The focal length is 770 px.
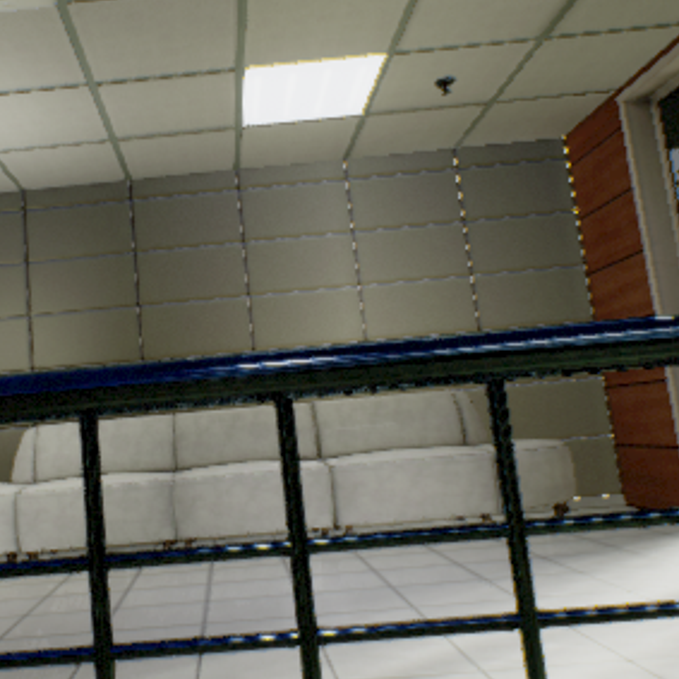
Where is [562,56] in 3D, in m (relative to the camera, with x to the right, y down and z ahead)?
(1.49, -1.99, 5.73)

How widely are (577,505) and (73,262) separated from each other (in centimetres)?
488

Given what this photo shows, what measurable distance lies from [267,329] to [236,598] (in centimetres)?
310

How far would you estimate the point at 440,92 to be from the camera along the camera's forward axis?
19.7ft

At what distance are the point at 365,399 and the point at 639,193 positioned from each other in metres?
2.65

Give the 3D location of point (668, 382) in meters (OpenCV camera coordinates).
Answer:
(2.34, 0.31, 6.28)

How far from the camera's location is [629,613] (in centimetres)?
98

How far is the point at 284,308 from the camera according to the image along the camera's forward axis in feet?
22.8

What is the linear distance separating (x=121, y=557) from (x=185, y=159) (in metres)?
6.05

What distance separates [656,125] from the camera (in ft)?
21.0

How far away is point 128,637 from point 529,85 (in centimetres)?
486

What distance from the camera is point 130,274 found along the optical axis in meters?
6.77

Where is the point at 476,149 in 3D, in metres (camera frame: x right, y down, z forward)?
(1.18, -1.75, 7.38)

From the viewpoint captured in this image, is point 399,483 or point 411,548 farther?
point 399,483

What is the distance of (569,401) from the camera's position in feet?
23.7

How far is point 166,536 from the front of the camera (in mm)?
5725

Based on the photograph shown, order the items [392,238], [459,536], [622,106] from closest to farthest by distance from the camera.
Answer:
1. [459,536]
2. [622,106]
3. [392,238]

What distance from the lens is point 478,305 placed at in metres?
7.20

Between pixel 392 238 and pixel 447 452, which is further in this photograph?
pixel 392 238

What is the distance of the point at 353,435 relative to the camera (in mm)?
6640

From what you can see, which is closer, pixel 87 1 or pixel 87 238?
pixel 87 1

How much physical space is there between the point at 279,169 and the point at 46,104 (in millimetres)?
2494

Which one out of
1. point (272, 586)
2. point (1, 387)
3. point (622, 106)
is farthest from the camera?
point (622, 106)
